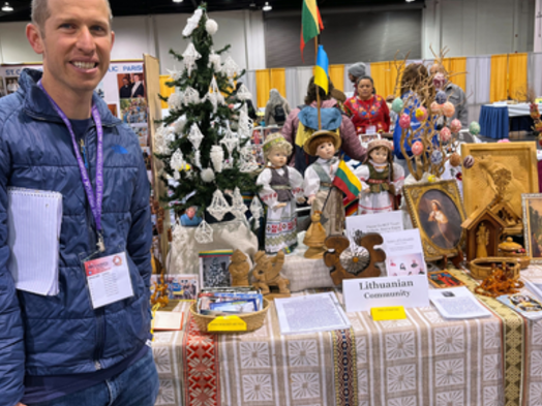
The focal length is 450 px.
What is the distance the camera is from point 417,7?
1508 centimetres

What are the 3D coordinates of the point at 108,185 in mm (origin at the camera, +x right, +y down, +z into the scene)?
(-369, -40, 1006)

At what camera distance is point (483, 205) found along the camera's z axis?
2281mm

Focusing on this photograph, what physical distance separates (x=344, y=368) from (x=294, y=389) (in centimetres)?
21

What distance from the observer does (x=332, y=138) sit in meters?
2.28

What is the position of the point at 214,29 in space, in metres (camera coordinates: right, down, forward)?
(-0.25, -0.78, 1.98)

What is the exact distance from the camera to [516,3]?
1517cm

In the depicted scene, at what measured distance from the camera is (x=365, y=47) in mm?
15367

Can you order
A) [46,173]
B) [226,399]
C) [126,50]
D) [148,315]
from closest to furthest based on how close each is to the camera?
[46,173], [148,315], [226,399], [126,50]

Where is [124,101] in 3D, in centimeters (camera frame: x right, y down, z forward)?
(-90, -62, 272)

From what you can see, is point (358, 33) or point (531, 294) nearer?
point (531, 294)

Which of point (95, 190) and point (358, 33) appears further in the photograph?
point (358, 33)

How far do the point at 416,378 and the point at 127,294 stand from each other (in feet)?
4.07

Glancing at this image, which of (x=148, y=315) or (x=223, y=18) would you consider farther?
(x=223, y=18)

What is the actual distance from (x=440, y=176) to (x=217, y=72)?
127 centimetres

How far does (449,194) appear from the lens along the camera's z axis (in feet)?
7.37

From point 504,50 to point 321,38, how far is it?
626cm

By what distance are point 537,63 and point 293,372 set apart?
40.4 ft

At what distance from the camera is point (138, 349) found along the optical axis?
1092 millimetres

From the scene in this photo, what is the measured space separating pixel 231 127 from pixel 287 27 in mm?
14062

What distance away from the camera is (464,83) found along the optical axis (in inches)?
483

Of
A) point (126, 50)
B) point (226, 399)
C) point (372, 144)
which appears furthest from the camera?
point (126, 50)

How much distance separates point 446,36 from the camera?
15299 millimetres
